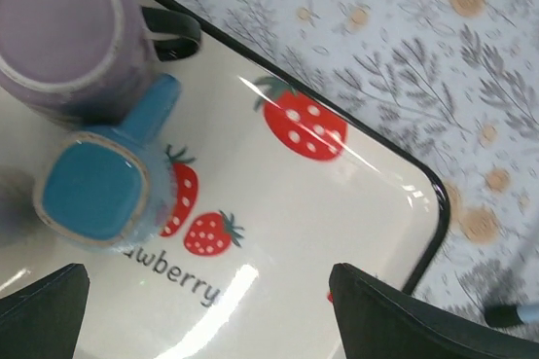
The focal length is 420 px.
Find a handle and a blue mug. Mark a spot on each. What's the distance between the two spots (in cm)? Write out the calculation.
Handle: pixel (145, 120), depth ≈ 21.7 cm
Blue mug: pixel (105, 190), depth ≈ 19.3 cm
Difference in the image plane ≈ 4.0 cm
Depth difference = 21.7 − 19.3 = 2.4 cm
Total distance = √(difference in the image plane² + depth difference²) = √(4.0² + 2.4²) = 4.7 cm
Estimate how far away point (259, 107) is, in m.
0.303
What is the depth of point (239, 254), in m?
0.310
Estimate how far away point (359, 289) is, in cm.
12.2
